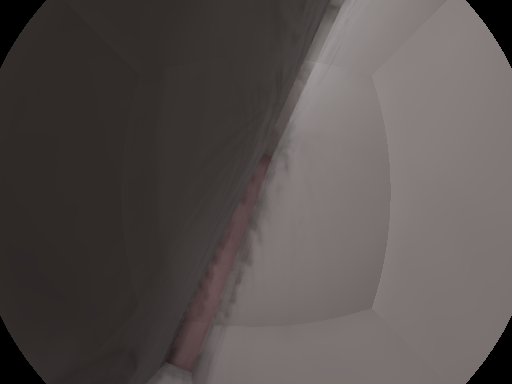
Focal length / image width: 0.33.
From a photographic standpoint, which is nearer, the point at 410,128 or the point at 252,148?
the point at 410,128

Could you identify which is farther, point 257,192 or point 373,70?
point 257,192

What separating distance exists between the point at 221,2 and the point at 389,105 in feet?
0.556

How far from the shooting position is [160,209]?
139mm

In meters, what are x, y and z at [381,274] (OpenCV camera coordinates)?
(0.075, 0.049, 0.074)

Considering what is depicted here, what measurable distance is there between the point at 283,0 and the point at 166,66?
23.3cm

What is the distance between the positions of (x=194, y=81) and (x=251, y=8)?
10.0 centimetres

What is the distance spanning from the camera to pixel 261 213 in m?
0.842

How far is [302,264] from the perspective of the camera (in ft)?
0.610

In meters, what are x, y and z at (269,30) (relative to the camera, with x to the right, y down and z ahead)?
(0.019, -0.230, 0.167)

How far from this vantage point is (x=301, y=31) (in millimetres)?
411

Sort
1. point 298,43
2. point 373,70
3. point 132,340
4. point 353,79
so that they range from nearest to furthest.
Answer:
point 132,340, point 373,70, point 353,79, point 298,43

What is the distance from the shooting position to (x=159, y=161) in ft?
0.357

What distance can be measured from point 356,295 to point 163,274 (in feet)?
0.781

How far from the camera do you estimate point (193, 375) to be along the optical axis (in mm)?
447

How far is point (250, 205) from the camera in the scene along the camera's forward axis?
1.778m

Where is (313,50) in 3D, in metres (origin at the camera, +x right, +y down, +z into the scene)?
(0.784, -1.929, 1.682)

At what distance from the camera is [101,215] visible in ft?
0.214

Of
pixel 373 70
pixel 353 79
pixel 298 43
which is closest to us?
pixel 373 70

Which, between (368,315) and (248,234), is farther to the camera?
(248,234)

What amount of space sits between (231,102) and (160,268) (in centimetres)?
23.5

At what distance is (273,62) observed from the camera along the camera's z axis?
299mm

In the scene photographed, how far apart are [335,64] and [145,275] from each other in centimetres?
73.7
